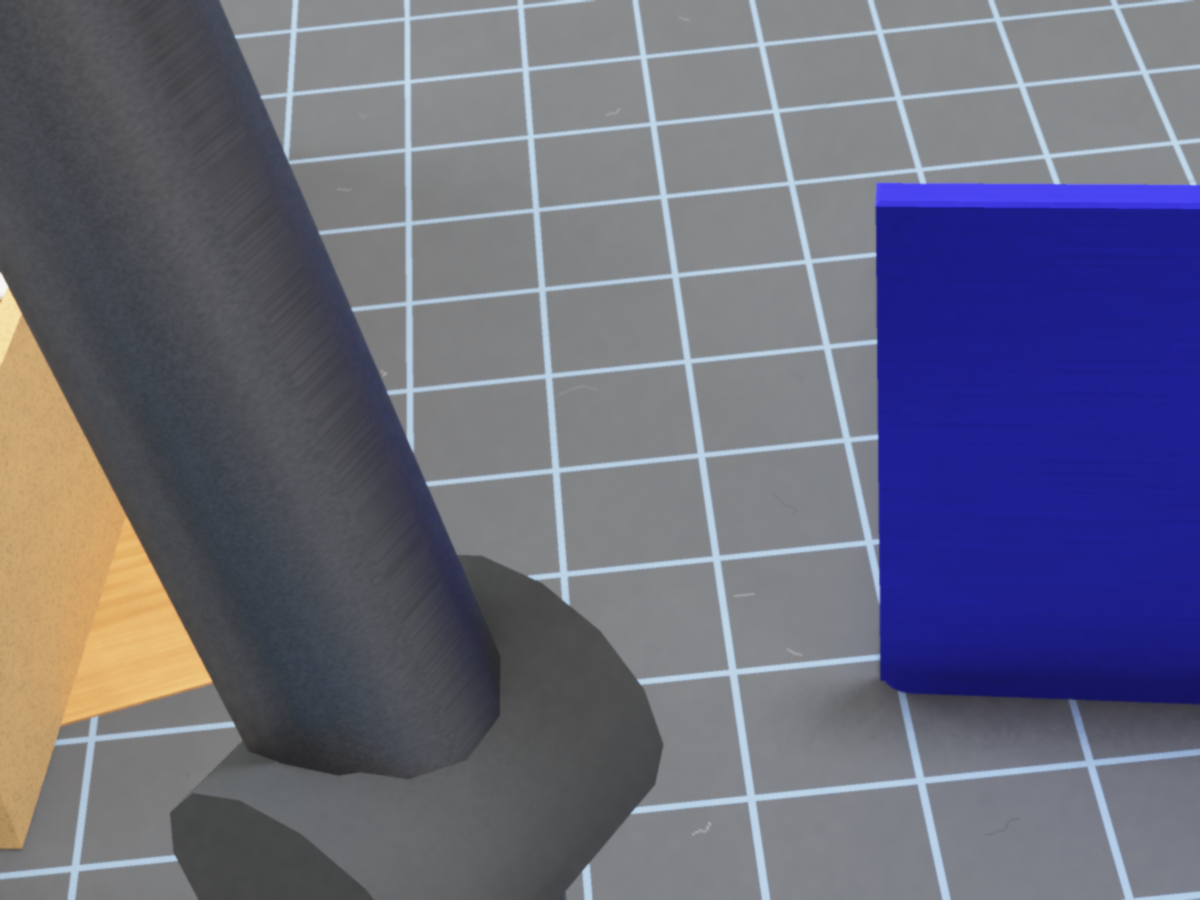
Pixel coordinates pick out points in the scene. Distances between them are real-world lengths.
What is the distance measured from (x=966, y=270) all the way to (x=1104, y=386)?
58mm

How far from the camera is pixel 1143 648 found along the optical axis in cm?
70.9

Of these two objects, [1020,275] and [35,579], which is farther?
[35,579]

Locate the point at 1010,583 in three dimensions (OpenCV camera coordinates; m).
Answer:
(0.122, 0.040, 0.689)

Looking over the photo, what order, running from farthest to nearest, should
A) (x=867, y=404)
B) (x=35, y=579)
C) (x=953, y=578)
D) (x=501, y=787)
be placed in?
(x=867, y=404) > (x=35, y=579) > (x=953, y=578) > (x=501, y=787)

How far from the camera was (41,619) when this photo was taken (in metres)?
0.747

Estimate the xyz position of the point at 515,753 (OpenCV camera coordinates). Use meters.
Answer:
(-0.017, 0.060, 0.458)

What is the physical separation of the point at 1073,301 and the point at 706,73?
1.487 ft

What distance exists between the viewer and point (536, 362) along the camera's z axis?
2.894ft

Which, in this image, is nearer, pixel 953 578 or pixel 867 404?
pixel 953 578

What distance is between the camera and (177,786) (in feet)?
2.432

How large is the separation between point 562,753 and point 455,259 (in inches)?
19.37

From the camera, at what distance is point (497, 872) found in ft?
1.480

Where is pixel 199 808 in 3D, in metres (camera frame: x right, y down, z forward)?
(-0.079, 0.071, 0.456)

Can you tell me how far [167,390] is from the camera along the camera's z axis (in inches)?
15.64

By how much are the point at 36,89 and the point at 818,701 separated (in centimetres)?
43.3

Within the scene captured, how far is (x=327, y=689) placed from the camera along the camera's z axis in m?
0.433

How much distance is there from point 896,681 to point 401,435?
34.2cm

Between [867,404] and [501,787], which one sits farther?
[867,404]

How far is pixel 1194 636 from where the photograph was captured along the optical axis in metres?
0.701

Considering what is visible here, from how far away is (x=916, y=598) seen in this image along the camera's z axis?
701mm

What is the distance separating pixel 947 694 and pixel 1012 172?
0.287m

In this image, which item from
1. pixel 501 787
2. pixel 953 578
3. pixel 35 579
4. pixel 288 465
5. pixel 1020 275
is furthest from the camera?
pixel 35 579
